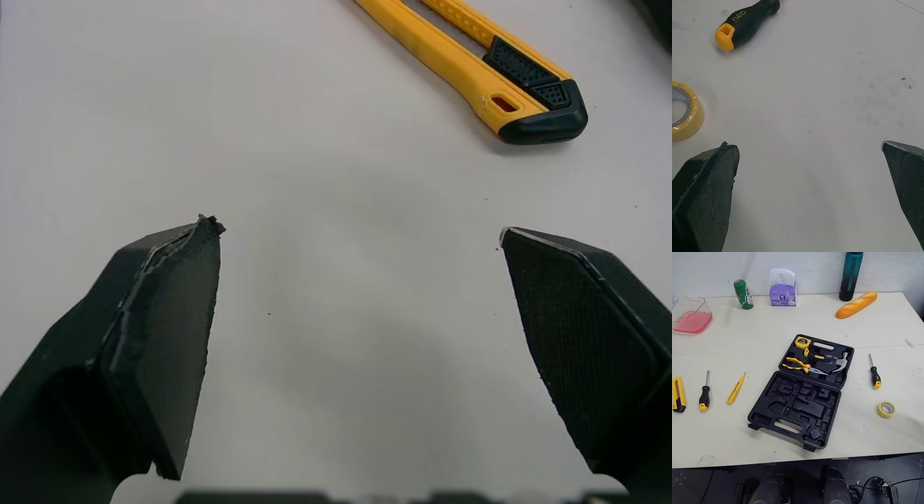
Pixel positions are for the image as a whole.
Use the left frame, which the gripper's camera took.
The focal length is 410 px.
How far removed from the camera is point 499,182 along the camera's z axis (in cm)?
15.8

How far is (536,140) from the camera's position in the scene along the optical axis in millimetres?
159

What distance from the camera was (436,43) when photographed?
179 millimetres

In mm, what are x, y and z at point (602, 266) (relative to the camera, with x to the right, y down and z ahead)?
(44, 3, 68)

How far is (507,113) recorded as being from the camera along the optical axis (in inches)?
6.34

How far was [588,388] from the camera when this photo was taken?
0.222ft

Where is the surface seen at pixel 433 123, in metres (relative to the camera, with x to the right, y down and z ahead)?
(0.041, -0.054, 0.173)

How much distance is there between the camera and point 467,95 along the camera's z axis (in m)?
0.171

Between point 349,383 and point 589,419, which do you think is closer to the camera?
point 589,419

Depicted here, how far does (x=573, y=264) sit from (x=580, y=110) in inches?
4.49

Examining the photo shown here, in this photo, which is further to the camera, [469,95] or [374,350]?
[469,95]

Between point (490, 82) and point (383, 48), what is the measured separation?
5.5cm

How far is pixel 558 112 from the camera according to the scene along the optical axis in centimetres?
15.6

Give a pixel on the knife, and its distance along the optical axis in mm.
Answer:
(471, 57), 173 mm

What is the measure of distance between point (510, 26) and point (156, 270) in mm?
197

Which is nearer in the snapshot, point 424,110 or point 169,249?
point 169,249

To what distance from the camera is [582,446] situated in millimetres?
70

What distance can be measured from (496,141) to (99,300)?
6.03 inches
